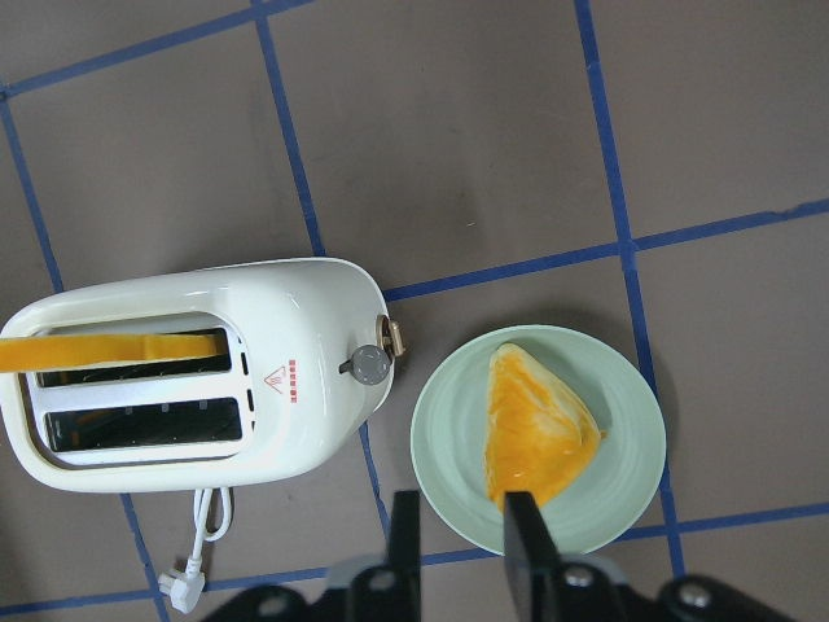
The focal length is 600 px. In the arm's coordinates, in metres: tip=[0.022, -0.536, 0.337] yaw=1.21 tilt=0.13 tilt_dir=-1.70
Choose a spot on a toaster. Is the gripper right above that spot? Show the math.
Toaster: pixel (254, 414)
Spot straight below the gripper: (486, 336)
Error right in the picture ≈ -0.132 m
Error up in the picture ≈ -0.023 m
Picture right, in the arm's axes = (cos(yaw), sin(yaw)) = (cos(1.21), sin(1.21)) = (0.353, 0.936)
Picture up, in the arm's axes = (-sin(yaw), cos(yaw)) = (-0.936, 0.353)
Move = error right × picture right + error up × picture up = -0.132 × (0.353, 0.936) + (-0.023) × (-0.936, 0.353) = (-0.025, -0.132) m
New position = tip + move = (0.022, -0.536) + (-0.025, -0.132) = (-0.003, -0.668) m
Length of the move = √((-0.025)² + (-0.132)²) = 0.134 m
Lined up (within 0.02 m)? 0.134 ≥ 0.02, so no
